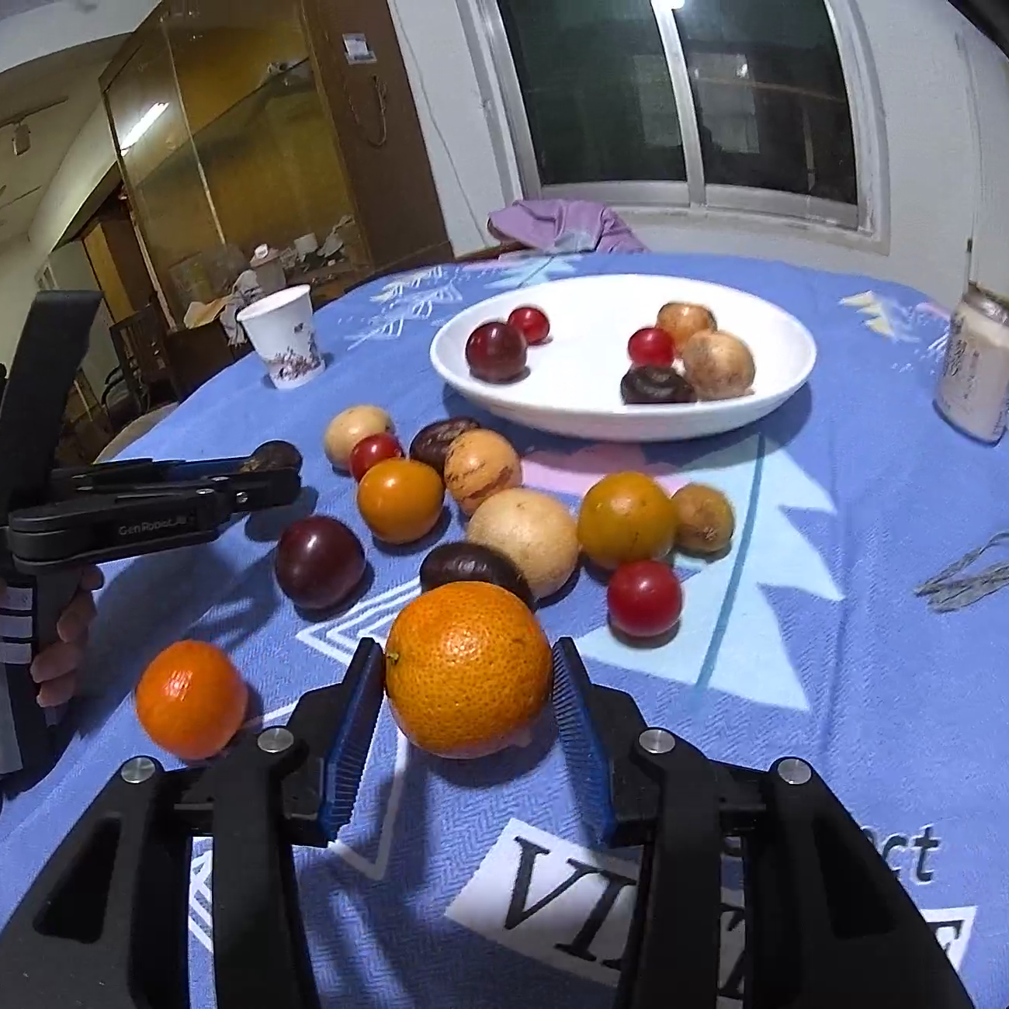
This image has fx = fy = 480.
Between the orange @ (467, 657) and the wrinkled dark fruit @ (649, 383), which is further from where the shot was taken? The wrinkled dark fruit
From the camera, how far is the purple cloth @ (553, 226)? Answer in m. Around 0.995 m
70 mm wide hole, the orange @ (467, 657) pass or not Yes
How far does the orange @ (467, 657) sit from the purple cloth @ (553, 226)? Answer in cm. Around 119.7 cm
